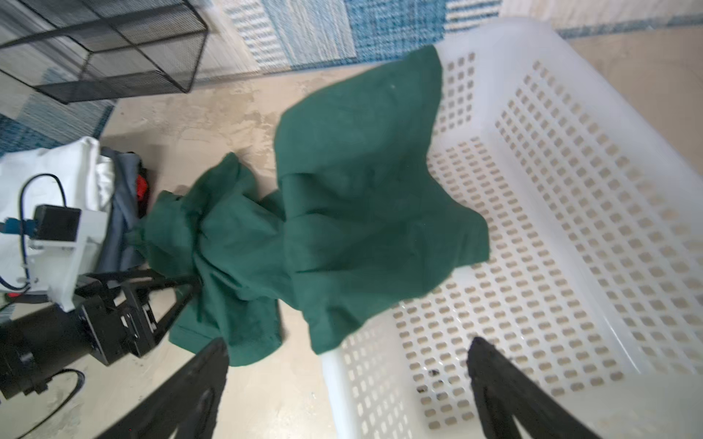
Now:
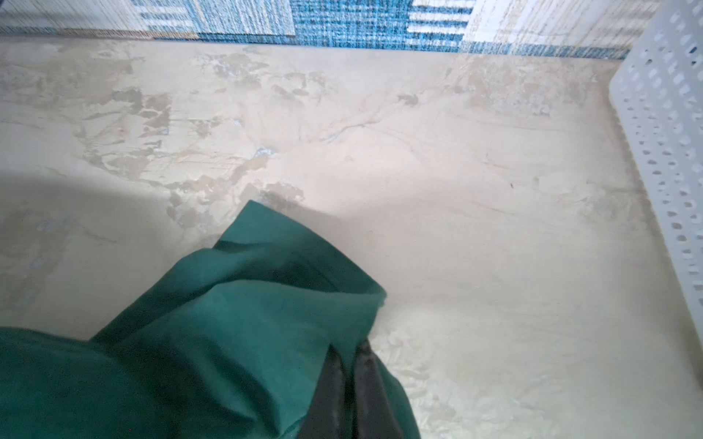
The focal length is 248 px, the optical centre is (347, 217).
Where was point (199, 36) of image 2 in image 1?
[291, 68]
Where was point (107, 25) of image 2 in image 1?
[236, 70]
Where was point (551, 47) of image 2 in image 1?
[586, 28]
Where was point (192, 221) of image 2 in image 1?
hidden
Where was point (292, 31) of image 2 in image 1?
[354, 54]
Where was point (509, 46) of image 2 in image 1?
hidden
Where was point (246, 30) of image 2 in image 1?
[322, 58]
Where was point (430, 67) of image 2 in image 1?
hidden
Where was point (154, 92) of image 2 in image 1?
[267, 112]
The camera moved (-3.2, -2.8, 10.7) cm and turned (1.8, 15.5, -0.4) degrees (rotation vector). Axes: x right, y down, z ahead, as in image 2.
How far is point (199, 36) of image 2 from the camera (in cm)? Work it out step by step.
Same point in image 1: (291, 68)
Lens distortion: small, but non-square pixels can throw off triangulation
Depth by eye ≈ 32.2 cm
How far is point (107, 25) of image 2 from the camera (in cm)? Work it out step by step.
Same point in image 1: (236, 70)
Lens distortion: small, but non-square pixels can throw off triangulation
Depth by eye ≈ 32.9 cm
